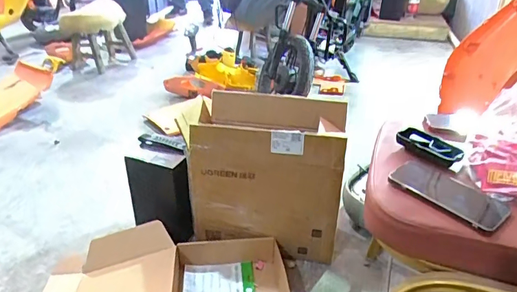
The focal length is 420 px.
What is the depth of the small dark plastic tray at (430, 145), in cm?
74.0
